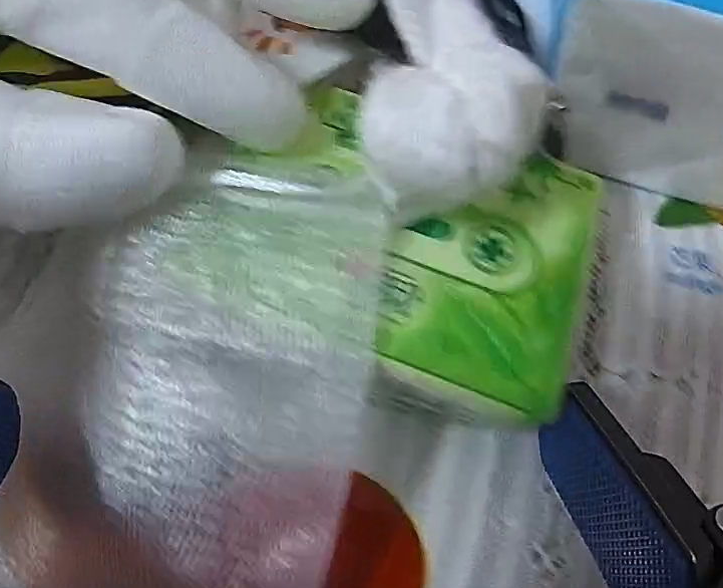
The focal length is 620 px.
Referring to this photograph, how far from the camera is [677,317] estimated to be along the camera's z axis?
0.13 meters

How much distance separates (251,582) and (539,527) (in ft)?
0.18

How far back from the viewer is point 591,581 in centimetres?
10.6

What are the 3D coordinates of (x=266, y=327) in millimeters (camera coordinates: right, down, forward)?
(-16, 6, 102)

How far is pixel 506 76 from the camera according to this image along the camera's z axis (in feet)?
0.31

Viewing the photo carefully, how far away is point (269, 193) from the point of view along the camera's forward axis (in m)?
0.10

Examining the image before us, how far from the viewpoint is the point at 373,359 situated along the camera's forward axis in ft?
0.33

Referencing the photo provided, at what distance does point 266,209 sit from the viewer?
104 mm

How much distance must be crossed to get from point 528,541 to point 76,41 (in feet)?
0.40

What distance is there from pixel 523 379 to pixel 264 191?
5.4 cm

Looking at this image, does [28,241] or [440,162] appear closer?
[440,162]

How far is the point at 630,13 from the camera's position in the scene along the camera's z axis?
103 mm

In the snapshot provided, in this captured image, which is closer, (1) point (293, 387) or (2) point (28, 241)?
(1) point (293, 387)

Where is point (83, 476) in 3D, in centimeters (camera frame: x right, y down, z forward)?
(-5.5, 3.9, 11.3)

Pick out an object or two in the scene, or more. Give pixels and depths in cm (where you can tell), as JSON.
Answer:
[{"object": "light green tissue pack", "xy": [477, 278], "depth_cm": 10.4}, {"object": "clear plastic bag", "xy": [227, 428]}]

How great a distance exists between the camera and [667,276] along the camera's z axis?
5.25 inches

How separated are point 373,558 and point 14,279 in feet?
0.34
